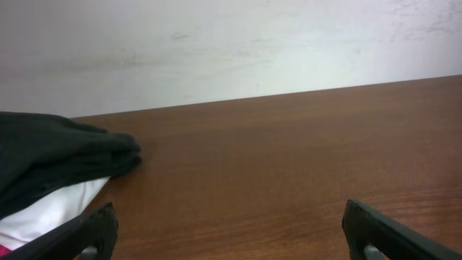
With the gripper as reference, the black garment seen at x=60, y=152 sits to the left.
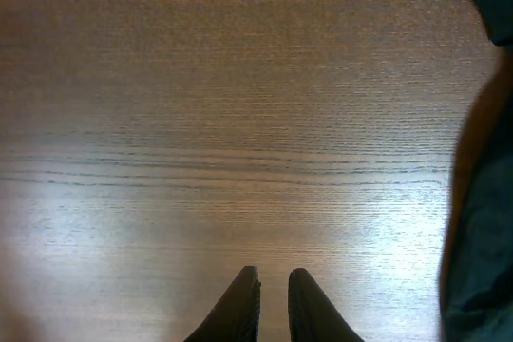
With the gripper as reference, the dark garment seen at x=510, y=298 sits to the right.
